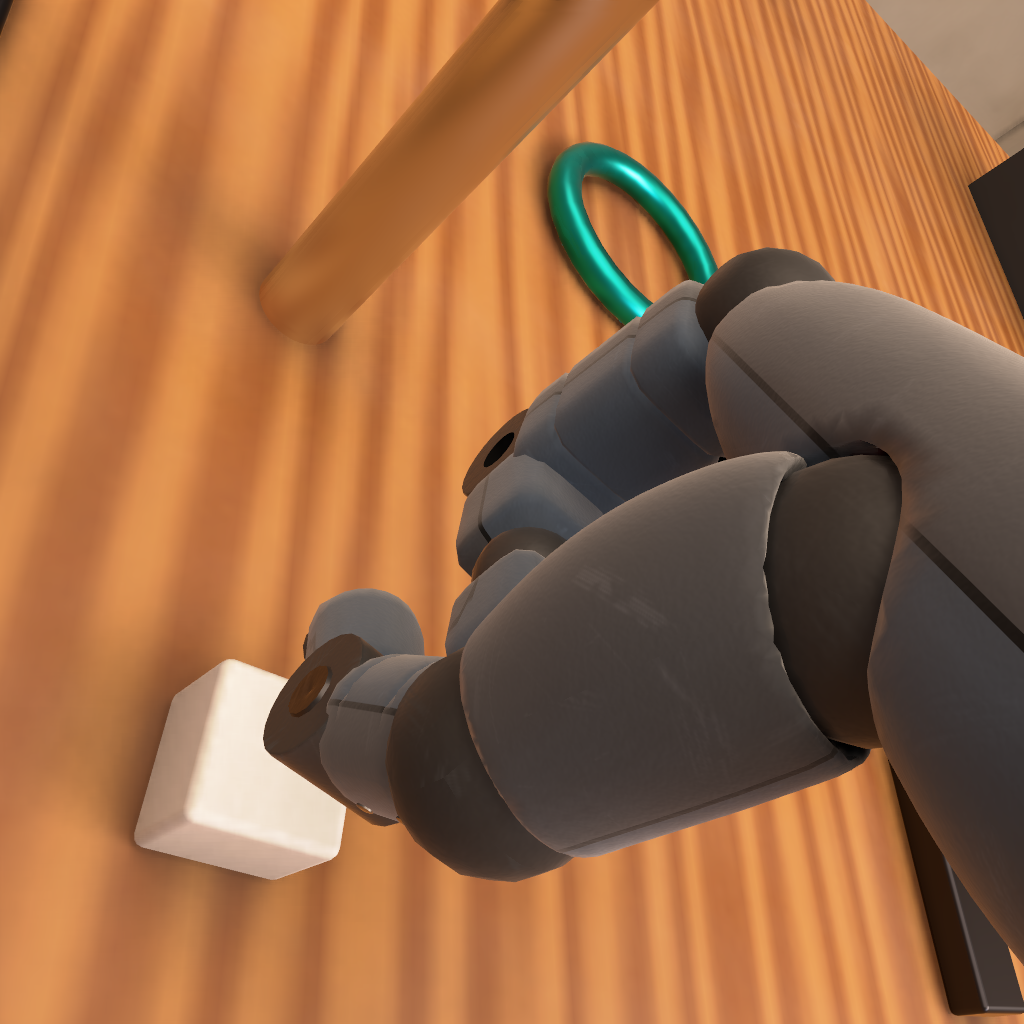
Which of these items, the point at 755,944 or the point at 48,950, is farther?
the point at 755,944

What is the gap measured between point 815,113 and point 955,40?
432.7cm

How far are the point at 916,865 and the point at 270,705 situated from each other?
0.237 meters

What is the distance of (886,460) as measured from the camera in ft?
0.247

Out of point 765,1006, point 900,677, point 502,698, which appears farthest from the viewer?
point 765,1006

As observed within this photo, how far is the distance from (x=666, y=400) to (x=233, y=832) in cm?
9.2

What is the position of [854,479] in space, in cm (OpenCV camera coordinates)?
(2.6, -0.2, 7.3)

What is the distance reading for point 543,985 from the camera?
0.196 metres

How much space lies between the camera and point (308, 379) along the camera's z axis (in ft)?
0.739

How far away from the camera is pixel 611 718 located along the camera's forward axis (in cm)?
7.7

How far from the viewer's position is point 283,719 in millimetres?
118

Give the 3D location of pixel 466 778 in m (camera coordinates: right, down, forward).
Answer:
(-0.004, 0.024, 0.087)

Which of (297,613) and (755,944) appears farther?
(755,944)

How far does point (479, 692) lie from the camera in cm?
8.6

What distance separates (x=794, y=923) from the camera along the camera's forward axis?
257mm

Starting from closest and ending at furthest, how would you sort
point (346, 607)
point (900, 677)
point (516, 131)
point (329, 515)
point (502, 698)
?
point (900, 677), point (502, 698), point (346, 607), point (516, 131), point (329, 515)

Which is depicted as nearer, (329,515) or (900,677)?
(900,677)

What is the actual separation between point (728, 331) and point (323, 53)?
0.753 feet

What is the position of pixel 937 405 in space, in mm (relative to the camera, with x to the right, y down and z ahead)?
(32, -8, 72)

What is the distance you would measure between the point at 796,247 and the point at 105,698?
413 mm

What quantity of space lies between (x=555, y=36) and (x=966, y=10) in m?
4.762

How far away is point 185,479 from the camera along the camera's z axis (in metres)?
0.192

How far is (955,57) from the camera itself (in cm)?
422.9
